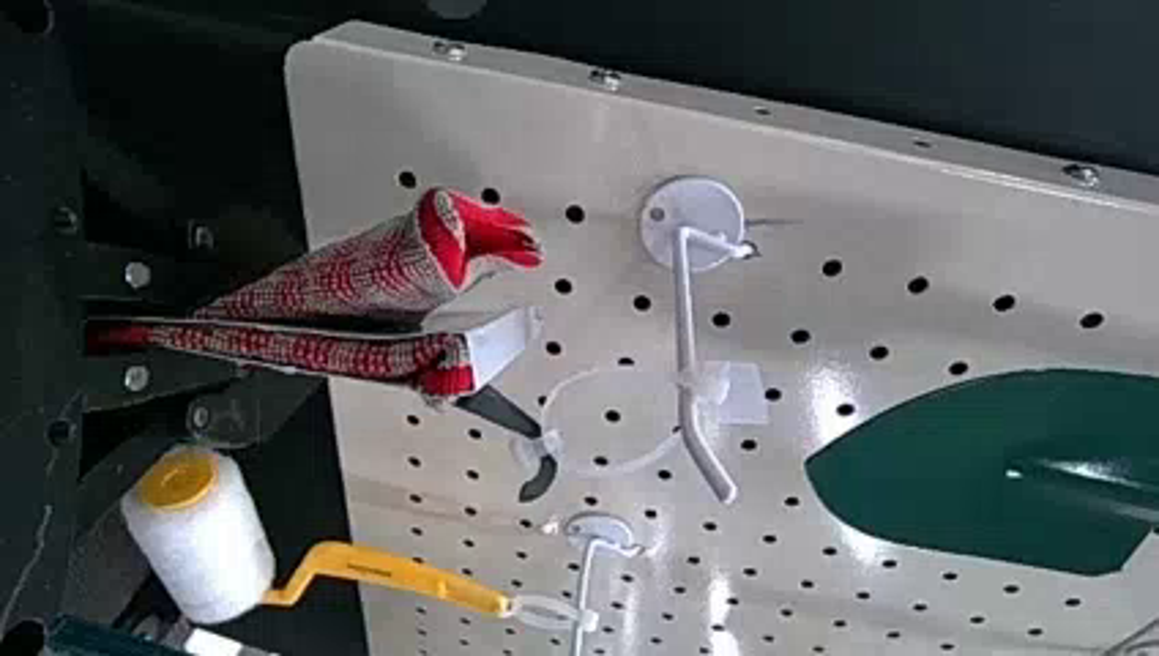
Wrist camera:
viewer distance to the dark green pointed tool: 0.130 metres
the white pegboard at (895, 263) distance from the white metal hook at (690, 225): 0.069 metres
